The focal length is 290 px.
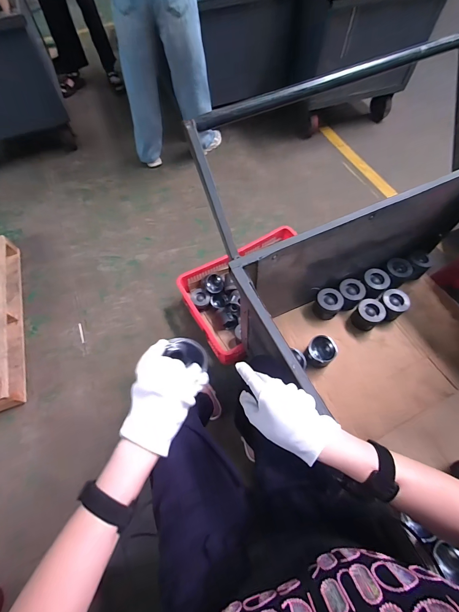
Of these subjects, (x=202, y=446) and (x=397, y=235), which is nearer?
(x=202, y=446)

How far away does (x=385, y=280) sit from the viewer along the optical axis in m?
0.992

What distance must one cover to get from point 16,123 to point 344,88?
6.256ft

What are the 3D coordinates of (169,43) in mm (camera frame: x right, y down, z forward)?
(-263, -1147, 1248)

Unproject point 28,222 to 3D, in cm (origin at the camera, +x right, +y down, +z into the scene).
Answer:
(-118.1, -48.8, 167.5)

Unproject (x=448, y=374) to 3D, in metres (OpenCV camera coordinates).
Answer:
(0.670, 0.210, 0.875)

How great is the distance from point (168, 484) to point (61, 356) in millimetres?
932

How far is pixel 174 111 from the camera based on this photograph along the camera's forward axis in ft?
5.300

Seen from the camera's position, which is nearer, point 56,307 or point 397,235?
point 397,235

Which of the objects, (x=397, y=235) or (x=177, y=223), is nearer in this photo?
(x=397, y=235)

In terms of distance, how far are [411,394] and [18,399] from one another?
140.5cm

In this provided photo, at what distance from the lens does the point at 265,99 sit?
0.620 m

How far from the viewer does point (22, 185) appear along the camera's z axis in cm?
180.0

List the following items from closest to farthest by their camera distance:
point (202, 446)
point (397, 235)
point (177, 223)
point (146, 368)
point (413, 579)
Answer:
1. point (413, 579)
2. point (146, 368)
3. point (202, 446)
4. point (397, 235)
5. point (177, 223)

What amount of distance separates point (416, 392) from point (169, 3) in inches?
64.68

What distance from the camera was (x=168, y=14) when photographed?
1134 mm

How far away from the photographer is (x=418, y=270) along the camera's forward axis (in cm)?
100.7

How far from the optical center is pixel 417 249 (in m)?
1.006

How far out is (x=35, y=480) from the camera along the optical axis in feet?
3.480

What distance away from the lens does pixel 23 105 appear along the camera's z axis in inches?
66.28

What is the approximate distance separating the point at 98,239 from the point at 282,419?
1513 millimetres

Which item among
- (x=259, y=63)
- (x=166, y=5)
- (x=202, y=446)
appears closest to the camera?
(x=202, y=446)

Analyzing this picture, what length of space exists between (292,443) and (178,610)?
0.340 metres
